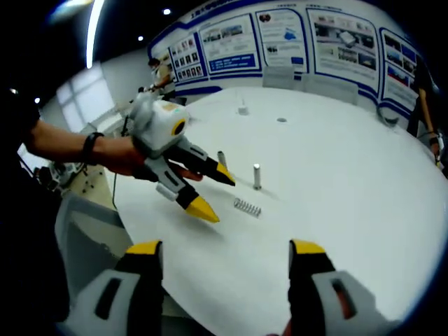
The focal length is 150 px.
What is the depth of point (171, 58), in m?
2.644
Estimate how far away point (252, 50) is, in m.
1.666
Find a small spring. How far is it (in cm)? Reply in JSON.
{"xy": [240, 204], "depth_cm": 27.0}
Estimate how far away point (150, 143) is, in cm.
16.3
